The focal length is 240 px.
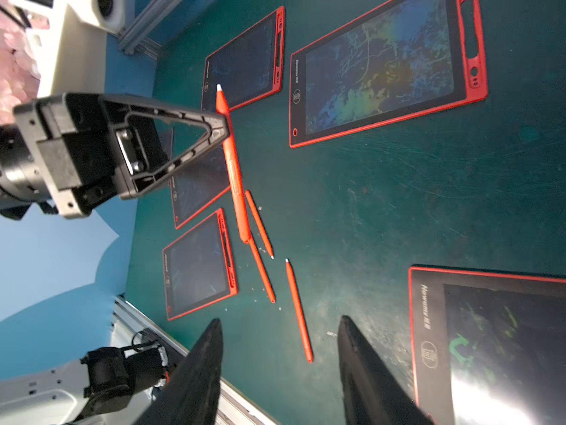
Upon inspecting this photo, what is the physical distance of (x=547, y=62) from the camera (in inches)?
7.85

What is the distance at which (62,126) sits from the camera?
126mm

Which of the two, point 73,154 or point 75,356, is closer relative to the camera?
point 73,154

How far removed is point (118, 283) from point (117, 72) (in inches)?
21.90

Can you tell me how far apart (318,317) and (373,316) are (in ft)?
0.22

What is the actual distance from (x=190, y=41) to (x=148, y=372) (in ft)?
2.27

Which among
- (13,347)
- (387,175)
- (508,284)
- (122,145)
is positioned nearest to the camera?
(122,145)

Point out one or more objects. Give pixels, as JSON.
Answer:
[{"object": "red stylus", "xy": [234, 173]}]

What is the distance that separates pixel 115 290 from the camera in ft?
2.21

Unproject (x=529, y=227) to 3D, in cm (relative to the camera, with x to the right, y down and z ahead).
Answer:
(20.0, 1.1, 20.0)

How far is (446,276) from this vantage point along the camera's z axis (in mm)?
229

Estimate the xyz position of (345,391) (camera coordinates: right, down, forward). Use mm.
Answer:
(23, 61, 92)

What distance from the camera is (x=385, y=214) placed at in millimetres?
267

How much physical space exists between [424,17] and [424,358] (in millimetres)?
331

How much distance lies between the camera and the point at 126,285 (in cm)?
65.4

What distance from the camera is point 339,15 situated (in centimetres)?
32.4

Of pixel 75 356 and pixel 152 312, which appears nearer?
pixel 152 312

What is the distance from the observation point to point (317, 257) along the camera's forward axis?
1.022 ft
